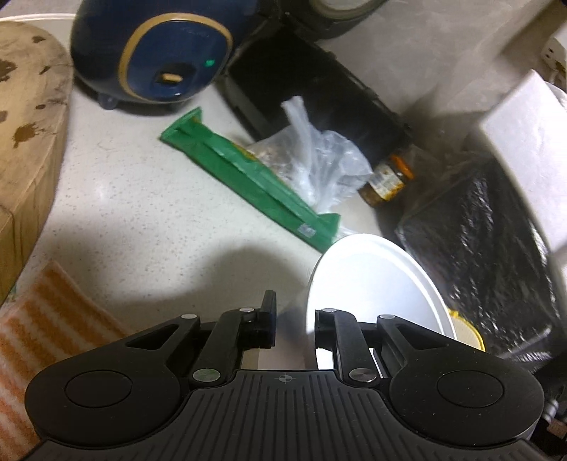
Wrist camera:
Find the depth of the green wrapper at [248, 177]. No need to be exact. 11 inches
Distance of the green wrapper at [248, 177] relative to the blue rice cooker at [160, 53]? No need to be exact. 6 inches
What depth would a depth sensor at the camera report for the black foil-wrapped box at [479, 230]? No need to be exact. 14 inches
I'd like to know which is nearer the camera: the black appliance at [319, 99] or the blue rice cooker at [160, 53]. the blue rice cooker
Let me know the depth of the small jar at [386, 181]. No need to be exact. 20 inches
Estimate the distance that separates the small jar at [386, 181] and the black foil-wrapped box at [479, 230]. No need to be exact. 8 inches
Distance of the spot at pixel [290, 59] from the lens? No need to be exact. 12 inches
